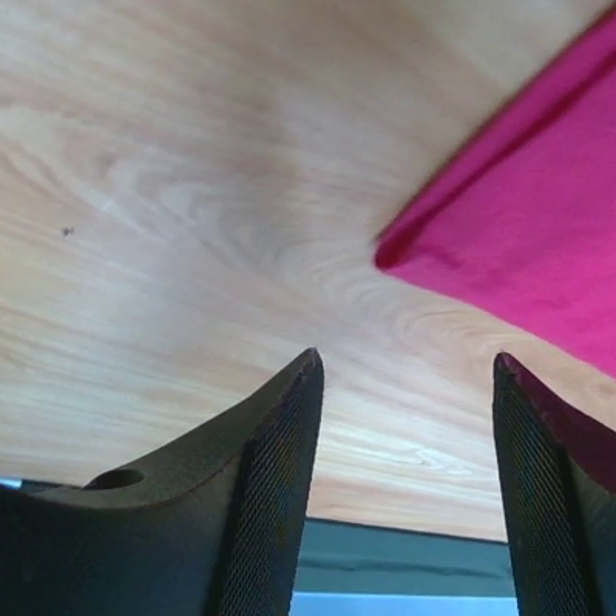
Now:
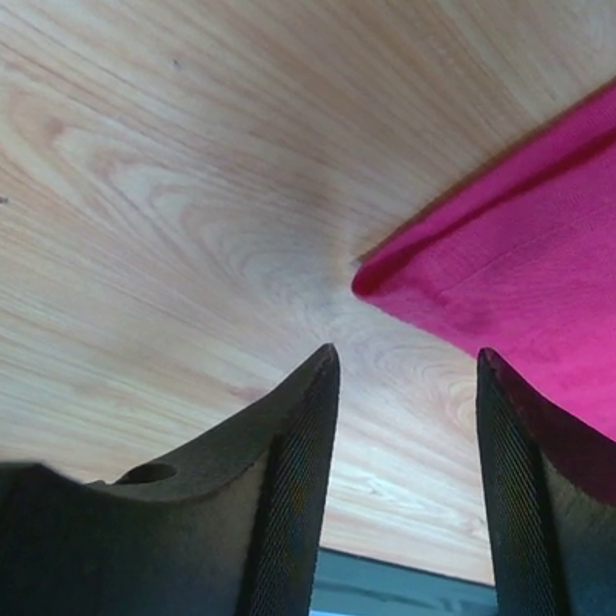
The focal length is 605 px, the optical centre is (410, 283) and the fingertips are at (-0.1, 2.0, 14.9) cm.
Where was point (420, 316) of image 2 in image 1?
[439, 282]
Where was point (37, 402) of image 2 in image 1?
[112, 414]
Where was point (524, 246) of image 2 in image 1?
[519, 203]
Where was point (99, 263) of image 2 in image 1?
[154, 275]
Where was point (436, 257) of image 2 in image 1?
[443, 224]
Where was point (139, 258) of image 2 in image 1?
[187, 266]
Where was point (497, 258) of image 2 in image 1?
[498, 218]
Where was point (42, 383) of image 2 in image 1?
[115, 395]
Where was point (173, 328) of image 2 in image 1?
[223, 326]
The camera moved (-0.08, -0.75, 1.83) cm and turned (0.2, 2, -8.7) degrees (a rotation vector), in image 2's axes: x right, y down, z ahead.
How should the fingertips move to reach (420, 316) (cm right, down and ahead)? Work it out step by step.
Match in image 1: (439, 282)
Lens distortion: small
Corrected for the turn = (439, 282) rotated by (-0.2, -2, 8.7) degrees = (418, 287)
Parallax in y = 287 - 316 = -29 px
Pixels from centre = 287 - 283 = 4 px
Depth = (focal length * move down - pixels from centre * move ahead) / parallax = (605 * (-0.75) - 4 * 1.83) / (-29) = (-453.75 - 7.32) / (-29) = -461.07 / (-29) = 15.9 cm
Right of the camera = (x - centre x) * depth / focal length = (420 - 410) * 15.9 / 605 = 0.3 cm
Down from the camera = (y - centre y) * depth / focal length = (316 - 283) * 15.9 / 605 = 0.9 cm
Offset = (right, down, depth) - fingertips = (0.3, 0.9, 15.9) - (-0.1, 2.0, 14.9) = (0.4, -1.1, 1.0) cm
Would closing now pinch that exact spot? no
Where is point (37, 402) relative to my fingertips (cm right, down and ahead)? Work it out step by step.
Match in image 1: (112, 414)
Lens distortion: small
Corrected for the turn = (112, 414) rotated by (-0.2, -2, 8.7) degrees = (68, 370)
Parallax in y = 370 - 402 = -32 px
Pixels from centre = 370 - 283 = 87 px
Depth = (focal length * move down - pixels from centre * move ahead) / parallax = (605 * (-0.75) - 87 * 1.83) / (-32) = (-453.75 - 159.21) / (-32) = -612.96 / (-32) = 19.2 cm
Right of the camera: about -12.0 cm
Down from the camera: about 3.8 cm
Offset = (right, down, depth) - fingertips = (-12.0, 3.8, 19.2) - (-0.1, 2.0, 14.9) = (-11.9, 1.8, 4.3) cm
Would closing now pinch that exact spot? no
